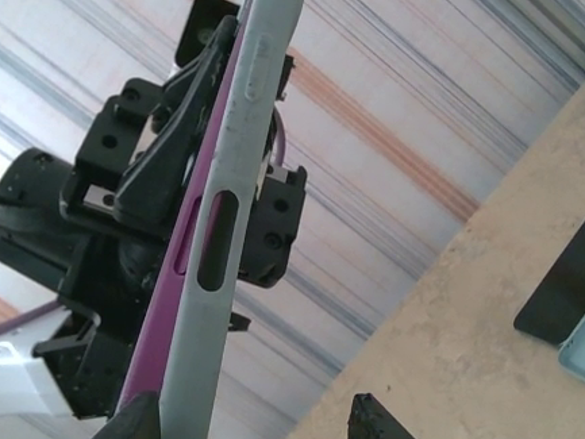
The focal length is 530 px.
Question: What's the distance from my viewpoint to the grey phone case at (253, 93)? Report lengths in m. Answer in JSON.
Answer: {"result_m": 0.118}

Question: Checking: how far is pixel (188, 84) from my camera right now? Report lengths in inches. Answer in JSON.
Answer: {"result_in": 8.2}

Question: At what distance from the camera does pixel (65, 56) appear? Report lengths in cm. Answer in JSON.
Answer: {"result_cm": 68.4}

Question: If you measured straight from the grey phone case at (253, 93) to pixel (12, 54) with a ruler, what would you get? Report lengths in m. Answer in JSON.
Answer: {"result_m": 0.688}

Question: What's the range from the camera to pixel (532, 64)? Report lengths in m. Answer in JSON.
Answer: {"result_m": 0.752}

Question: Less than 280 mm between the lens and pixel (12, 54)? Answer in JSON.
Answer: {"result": false}

